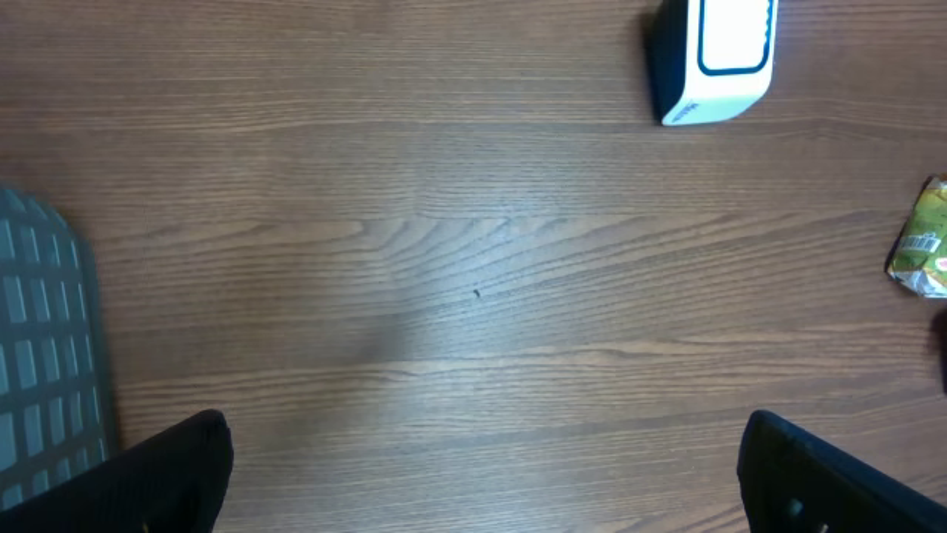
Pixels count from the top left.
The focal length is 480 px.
Does the grey gridded plastic basket at (56, 421) lie left or right of the jaws?
Answer: Left
In gripper-forward terms, how far away is the grey gridded plastic basket at (56, 421) from the tips? Report lengths in inches.
Answer: 5.6 inches
